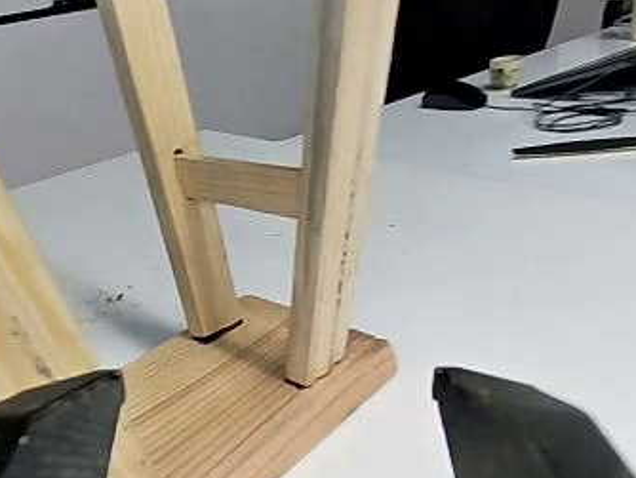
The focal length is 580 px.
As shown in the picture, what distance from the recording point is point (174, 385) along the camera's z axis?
12.56 inches

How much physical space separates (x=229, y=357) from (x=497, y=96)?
0.724 metres

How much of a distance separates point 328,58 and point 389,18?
2.7cm

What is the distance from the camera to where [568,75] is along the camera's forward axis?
0.875 meters

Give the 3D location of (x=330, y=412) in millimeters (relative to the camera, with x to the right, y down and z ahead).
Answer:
(7, 93, 302)

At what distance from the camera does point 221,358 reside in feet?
1.109

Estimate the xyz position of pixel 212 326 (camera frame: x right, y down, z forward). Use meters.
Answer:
(-0.067, 0.055, 0.359)

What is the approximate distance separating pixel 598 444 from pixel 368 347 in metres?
0.271

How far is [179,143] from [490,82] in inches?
30.04

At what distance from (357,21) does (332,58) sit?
1.4 centimetres

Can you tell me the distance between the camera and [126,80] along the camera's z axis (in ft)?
0.996

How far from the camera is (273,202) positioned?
0.914 ft

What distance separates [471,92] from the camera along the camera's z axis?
90.8 cm

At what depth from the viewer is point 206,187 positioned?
1.023ft

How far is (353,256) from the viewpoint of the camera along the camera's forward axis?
0.911 ft

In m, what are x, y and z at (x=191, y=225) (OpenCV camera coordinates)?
(-0.072, -0.007, 0.333)

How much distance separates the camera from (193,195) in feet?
1.054

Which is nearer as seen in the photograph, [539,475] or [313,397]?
[539,475]

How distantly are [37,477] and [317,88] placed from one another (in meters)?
0.189
